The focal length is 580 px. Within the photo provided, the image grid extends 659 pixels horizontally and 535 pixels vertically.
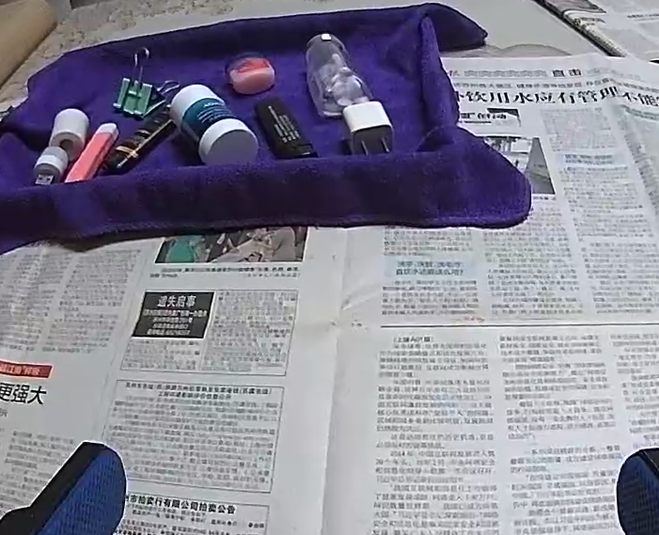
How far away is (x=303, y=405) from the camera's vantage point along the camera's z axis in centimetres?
26.1

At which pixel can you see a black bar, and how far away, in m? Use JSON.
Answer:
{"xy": [285, 128], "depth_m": 0.380}

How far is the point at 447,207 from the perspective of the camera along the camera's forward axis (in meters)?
0.323

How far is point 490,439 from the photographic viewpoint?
0.238 m

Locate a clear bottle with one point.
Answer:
(334, 73)

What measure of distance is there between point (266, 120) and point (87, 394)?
0.218 metres

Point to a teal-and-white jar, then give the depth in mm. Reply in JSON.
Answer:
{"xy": [214, 123], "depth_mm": 354}

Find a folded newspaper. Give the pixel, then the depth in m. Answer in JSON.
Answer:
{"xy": [623, 10], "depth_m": 0.511}

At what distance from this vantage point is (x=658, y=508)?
0.265 feet

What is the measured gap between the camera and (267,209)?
0.333m

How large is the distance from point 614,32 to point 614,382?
0.378 meters

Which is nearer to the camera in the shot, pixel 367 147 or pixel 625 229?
pixel 625 229

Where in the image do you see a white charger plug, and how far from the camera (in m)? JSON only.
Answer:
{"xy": [365, 125], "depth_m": 0.350}

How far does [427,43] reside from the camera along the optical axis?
1.330ft

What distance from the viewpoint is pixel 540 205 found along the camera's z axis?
1.085ft

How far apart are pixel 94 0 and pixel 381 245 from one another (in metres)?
2.098

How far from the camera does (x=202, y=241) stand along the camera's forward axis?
0.340m

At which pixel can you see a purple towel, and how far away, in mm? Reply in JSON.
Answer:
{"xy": [211, 208], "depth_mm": 334}

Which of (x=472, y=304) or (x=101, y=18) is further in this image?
(x=101, y=18)

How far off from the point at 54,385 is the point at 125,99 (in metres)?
0.259

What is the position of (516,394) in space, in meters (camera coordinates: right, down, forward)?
(0.085, 0.058, 0.251)

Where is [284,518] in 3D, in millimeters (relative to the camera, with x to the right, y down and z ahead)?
(-20, 104, 226)

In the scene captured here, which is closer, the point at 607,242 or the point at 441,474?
the point at 441,474
